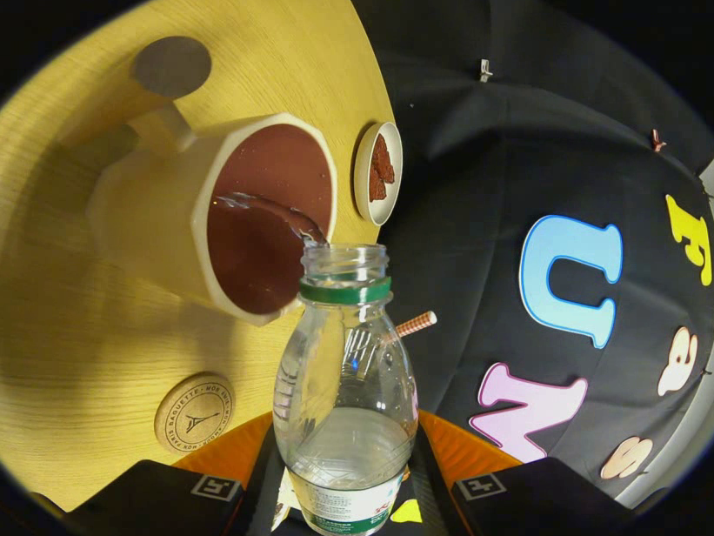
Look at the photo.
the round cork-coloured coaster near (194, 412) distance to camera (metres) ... 0.22
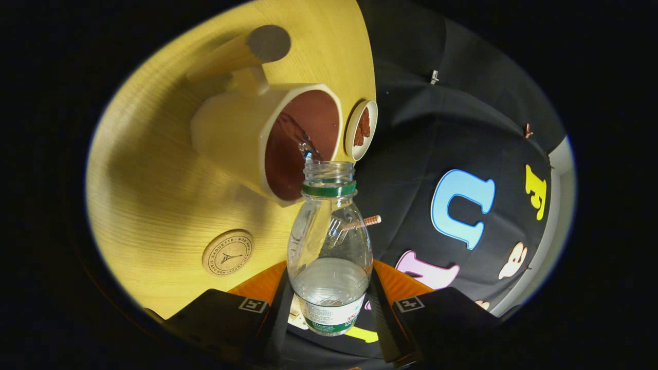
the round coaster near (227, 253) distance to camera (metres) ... 0.24
